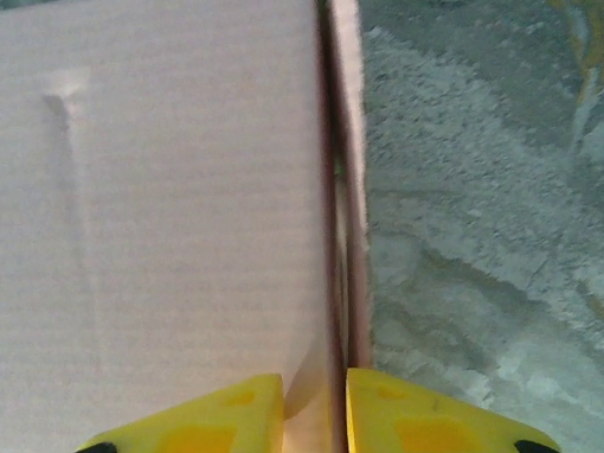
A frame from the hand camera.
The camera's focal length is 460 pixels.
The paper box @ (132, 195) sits 0.109 meters from the camera.
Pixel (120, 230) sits 0.110 meters from the camera.
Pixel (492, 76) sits 0.124 meters from the camera.
